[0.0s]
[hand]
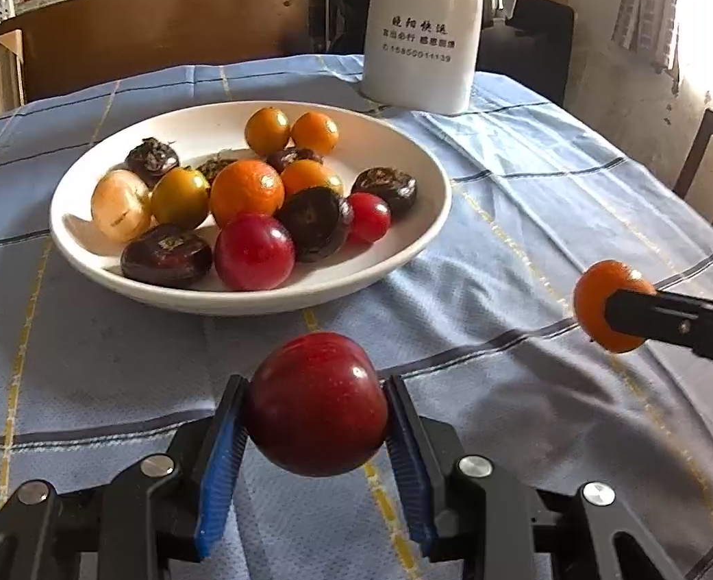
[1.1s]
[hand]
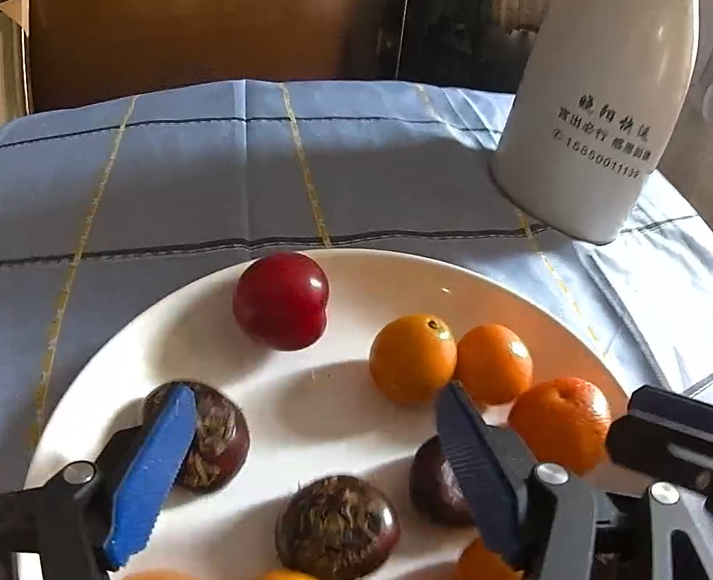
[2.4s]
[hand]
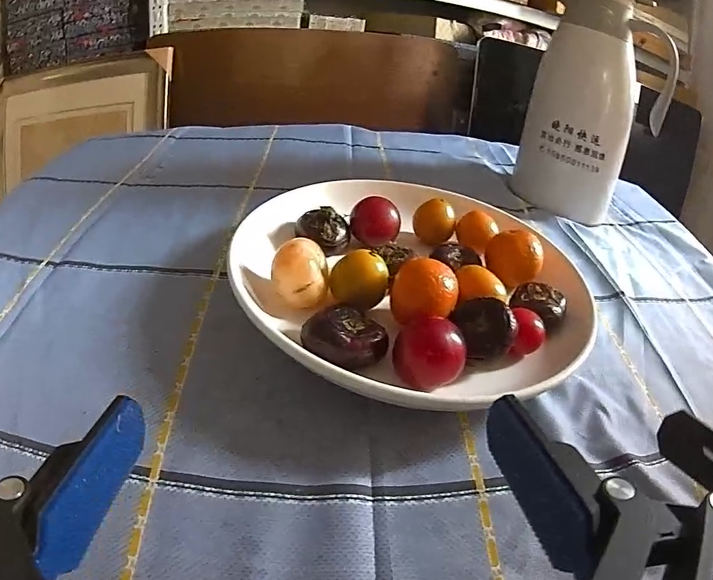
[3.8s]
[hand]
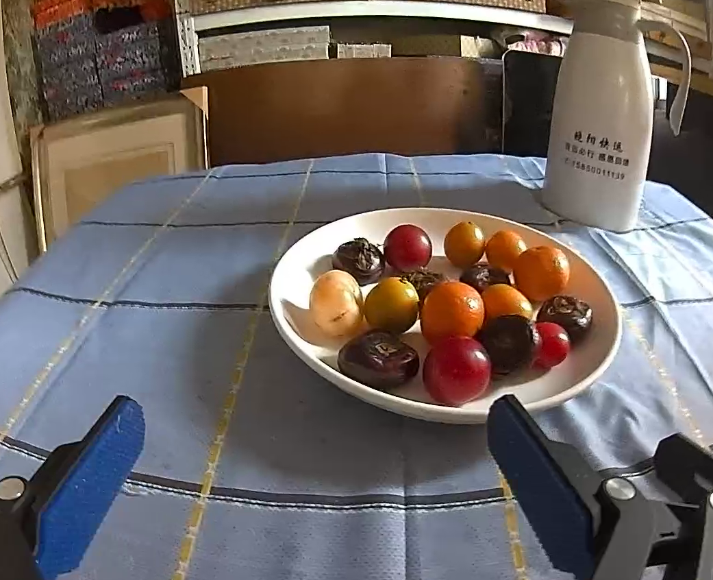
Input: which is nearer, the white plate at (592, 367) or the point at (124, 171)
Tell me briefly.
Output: Closer: the white plate at (592, 367)
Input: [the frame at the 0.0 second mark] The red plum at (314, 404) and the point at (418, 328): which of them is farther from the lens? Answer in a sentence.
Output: My answer is the point at (418, 328).
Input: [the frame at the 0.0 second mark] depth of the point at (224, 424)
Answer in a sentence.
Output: The camera is 9.0 cm from the point at (224, 424).
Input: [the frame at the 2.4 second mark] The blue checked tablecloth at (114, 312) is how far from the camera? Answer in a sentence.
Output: I'd estimate 25.1 cm.
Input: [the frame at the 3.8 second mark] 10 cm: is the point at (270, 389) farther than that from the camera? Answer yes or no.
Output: yes
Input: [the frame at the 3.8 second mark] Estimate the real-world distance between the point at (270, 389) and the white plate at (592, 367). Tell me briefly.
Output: About 20.1 cm apart.
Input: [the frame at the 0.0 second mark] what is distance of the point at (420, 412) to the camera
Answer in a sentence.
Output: It's about 17.7 cm away.
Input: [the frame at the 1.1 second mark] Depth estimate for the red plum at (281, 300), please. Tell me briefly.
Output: 15.6 cm or so.
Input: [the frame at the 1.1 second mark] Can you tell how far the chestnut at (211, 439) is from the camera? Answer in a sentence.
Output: The camera is 13.0 cm from the chestnut at (211, 439).
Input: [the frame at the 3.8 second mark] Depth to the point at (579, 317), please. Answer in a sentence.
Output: That's 26.2 cm.
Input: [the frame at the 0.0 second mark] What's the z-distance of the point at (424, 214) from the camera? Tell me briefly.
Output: 24.8 cm.
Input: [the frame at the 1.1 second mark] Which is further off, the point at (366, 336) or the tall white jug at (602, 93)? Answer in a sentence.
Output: The tall white jug at (602, 93) is deeper.
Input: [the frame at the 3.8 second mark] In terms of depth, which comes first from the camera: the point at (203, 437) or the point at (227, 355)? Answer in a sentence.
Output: The point at (203, 437) is nearer.
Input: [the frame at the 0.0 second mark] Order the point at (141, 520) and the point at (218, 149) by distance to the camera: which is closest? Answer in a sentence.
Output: It's the point at (141, 520).
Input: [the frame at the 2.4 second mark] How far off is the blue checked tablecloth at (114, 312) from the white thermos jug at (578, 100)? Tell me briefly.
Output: Estimated: 49.6 cm.
